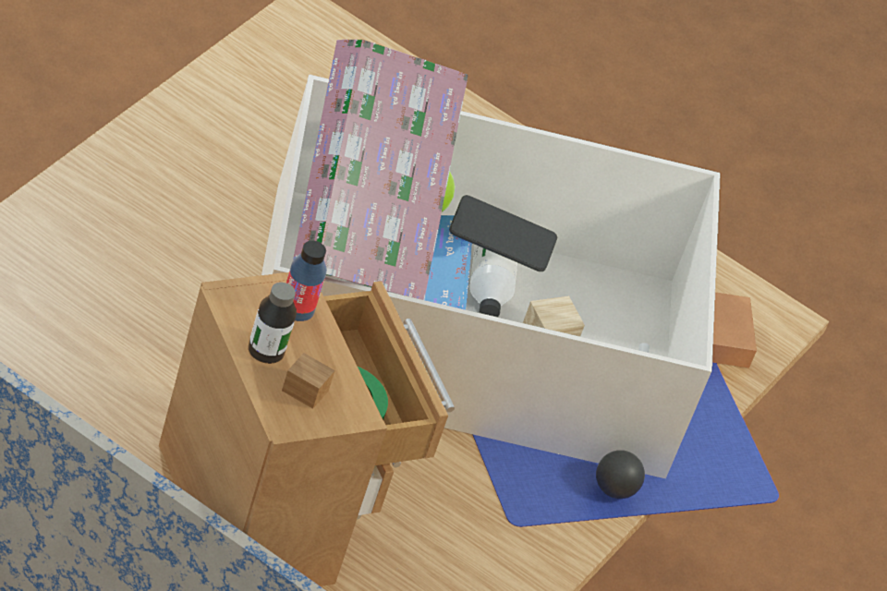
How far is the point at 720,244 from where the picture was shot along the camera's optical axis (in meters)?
5.927

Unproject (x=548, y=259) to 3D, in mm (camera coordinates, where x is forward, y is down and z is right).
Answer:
(4597, -51, 145)

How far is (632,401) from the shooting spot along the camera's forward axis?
448.2 centimetres

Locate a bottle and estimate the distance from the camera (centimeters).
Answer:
[308,278], 414.3 centimeters

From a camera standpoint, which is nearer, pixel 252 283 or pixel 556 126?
pixel 252 283

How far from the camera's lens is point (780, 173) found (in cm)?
610.3

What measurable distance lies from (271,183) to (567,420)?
61.1cm

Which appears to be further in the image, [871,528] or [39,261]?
[871,528]

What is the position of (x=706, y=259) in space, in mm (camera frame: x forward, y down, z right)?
(4621, -50, 366)

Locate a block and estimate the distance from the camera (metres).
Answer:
(308, 380), 4.074 metres

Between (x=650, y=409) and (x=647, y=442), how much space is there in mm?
65

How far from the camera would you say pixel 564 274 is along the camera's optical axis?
4816mm

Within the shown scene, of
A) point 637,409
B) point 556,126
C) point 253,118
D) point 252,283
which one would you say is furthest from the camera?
point 556,126

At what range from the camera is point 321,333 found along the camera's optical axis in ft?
13.747

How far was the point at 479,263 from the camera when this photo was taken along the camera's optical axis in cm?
471.4

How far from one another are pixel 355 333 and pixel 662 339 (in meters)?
0.609

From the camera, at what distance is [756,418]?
5.638m

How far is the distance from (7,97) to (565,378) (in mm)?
1653

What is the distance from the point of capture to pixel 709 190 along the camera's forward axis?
4728 millimetres
